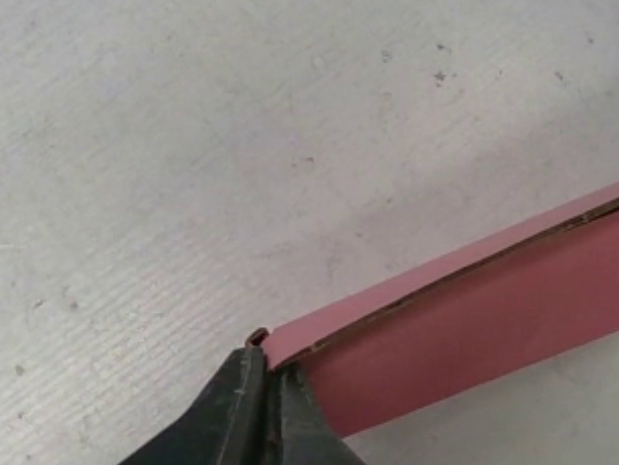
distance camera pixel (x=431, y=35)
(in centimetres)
Looks like 25.6 centimetres.
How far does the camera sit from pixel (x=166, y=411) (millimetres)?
About 228 millimetres.
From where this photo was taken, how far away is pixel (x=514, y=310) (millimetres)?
I'd estimate 160 millimetres.
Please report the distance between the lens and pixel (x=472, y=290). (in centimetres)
Somewhere near 15.7 centimetres.
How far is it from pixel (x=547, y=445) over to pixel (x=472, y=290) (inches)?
I get 3.9 inches.
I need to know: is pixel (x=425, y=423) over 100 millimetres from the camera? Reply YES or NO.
YES
